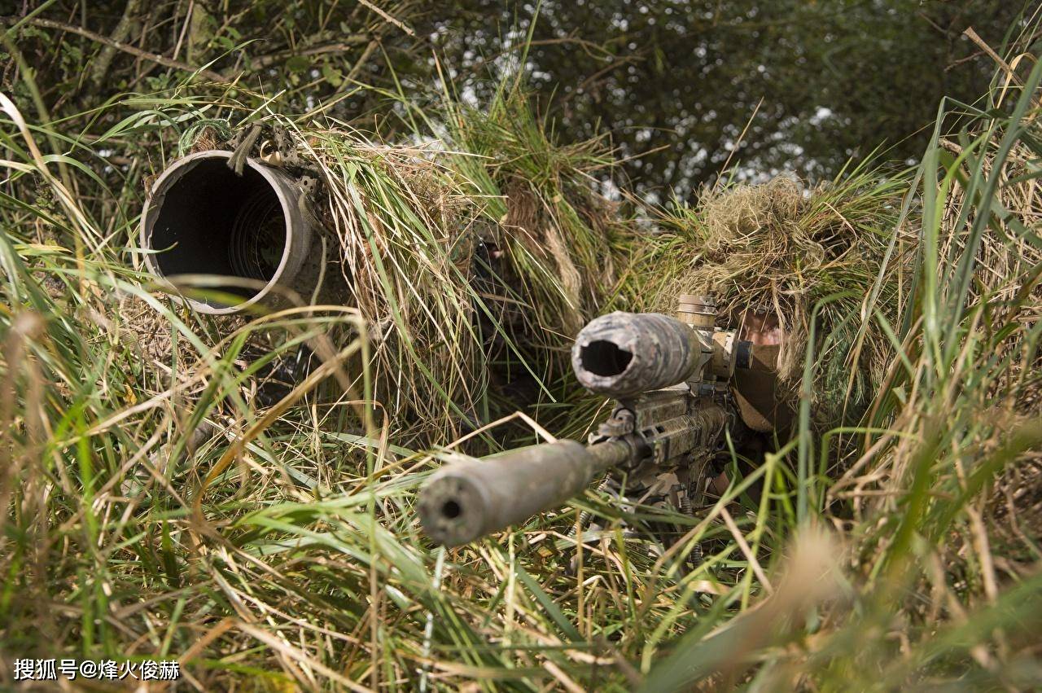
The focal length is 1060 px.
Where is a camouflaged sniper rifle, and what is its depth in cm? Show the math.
Position in the image: (635, 432)
Edge pixels: (428, 532), (775, 348)
Size in pixels = sqrt((775 - 428)^2 + (532 - 348)^2) = 393 px
Real size ≈ 28.0 cm
Depth = focal length * real size / size in pixels = 1060 * 28.0 / 393 = 75.5 cm
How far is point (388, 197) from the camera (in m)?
0.924
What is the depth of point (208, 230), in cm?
96.6
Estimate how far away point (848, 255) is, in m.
1.024
